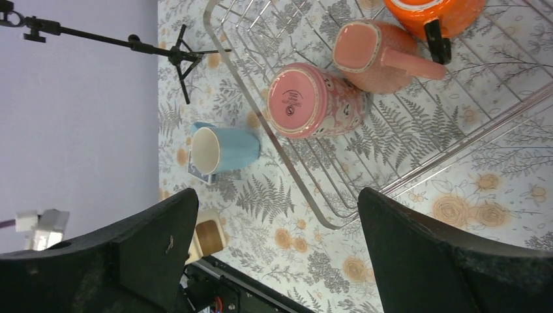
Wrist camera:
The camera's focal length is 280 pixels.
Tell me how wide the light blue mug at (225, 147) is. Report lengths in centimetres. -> Roughly 7.7 centimetres
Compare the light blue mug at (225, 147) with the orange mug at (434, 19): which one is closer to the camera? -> The orange mug
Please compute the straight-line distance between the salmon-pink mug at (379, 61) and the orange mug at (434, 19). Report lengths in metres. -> Roughly 0.059 metres
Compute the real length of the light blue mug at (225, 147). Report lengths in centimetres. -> Roughly 12.6 centimetres
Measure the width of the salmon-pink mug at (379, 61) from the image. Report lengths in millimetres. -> Roughly 75 millimetres
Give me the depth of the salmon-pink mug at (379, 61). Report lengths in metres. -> Roughly 0.278 metres
